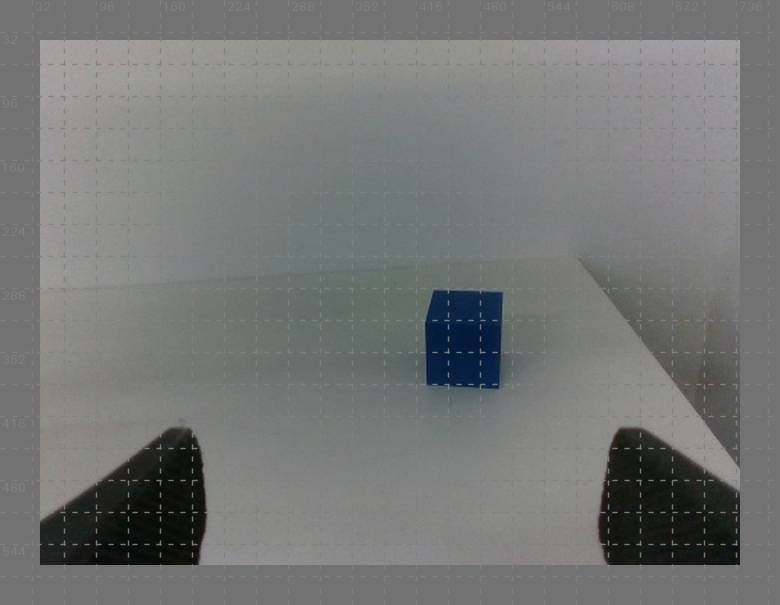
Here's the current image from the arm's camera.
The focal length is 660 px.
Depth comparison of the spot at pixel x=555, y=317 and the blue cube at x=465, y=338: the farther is the spot at pixel x=555, y=317.
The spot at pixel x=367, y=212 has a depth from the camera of 63.1 centimetres.
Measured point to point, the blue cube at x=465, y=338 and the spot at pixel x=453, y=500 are 11.8 centimetres apart.
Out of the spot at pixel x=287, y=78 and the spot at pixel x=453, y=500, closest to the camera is the spot at pixel x=453, y=500.
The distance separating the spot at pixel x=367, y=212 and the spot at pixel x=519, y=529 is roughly 36.3 centimetres.
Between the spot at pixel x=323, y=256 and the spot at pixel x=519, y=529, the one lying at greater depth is the spot at pixel x=323, y=256.
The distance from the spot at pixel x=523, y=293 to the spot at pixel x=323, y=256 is 19.5 centimetres.
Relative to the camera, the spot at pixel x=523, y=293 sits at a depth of 59.8 centimetres.
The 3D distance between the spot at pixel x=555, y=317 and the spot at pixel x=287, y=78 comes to 30.7 centimetres.
